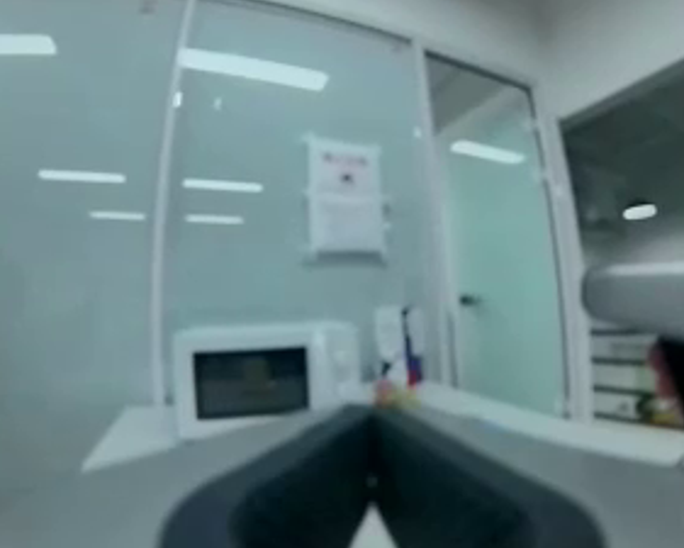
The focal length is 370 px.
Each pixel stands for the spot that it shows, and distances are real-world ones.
- the point at [412, 232] → the point at [385, 373] length: 0.6 m
- the point at [385, 373] range from camera: 1.2 m
- the point at [315, 93]/the point at [624, 437] closer to camera: the point at [624, 437]
- the point at [307, 23] range from camera: 1.4 m
